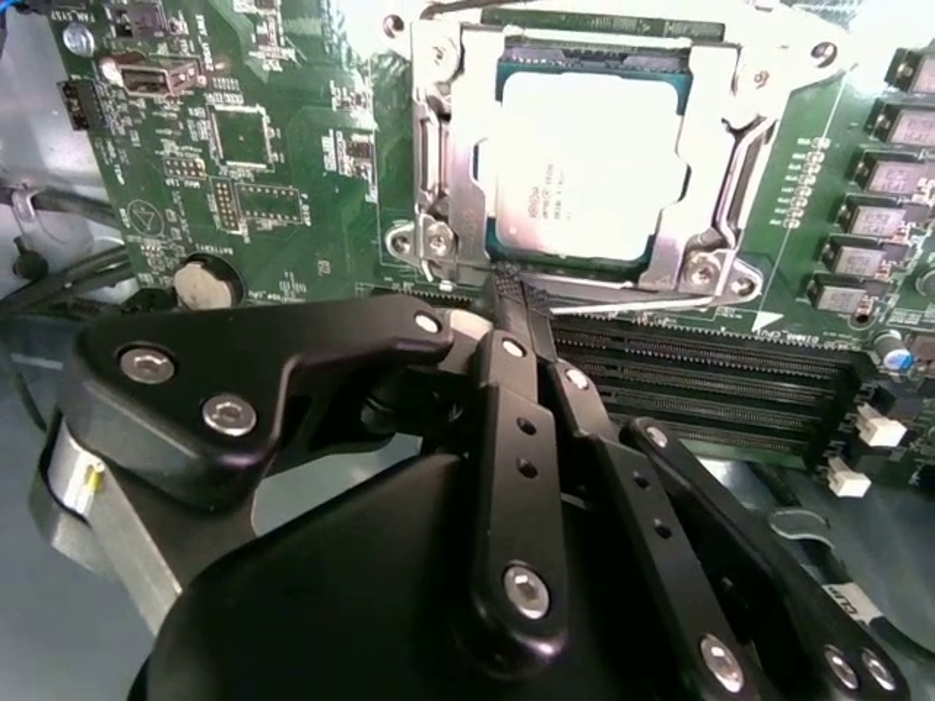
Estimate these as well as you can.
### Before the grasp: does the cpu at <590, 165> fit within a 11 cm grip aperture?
yes

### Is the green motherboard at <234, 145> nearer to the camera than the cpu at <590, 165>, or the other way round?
the cpu

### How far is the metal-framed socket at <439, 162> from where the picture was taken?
~14.6 cm

